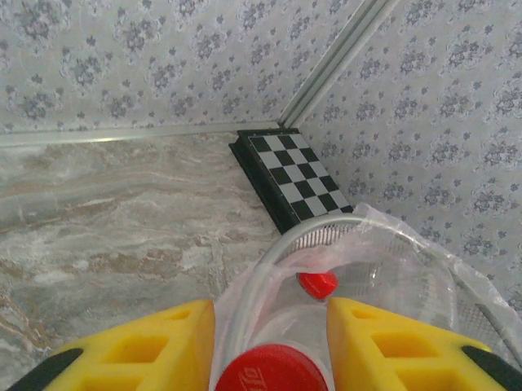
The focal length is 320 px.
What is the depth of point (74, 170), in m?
0.453
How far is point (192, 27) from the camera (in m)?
0.471
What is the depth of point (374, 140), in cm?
69.1
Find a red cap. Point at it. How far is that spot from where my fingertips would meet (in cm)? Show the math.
Where the fingertips would meet: pixel (269, 316), depth: about 9.3 cm
Red cap: pixel (274, 366), depth: about 8.2 cm
Forward = object depth - fingertip depth = 8.2 - 9.3 = -1.1 cm
Right of the fingertips: about 0.1 cm
Down from the fingertips: about 0.9 cm
Straight-line distance = sqrt(forward^2 + right^2 + down^2) = sqrt((-1.1)^2 + 0.1^2 + 0.9^2) = 1.4 cm
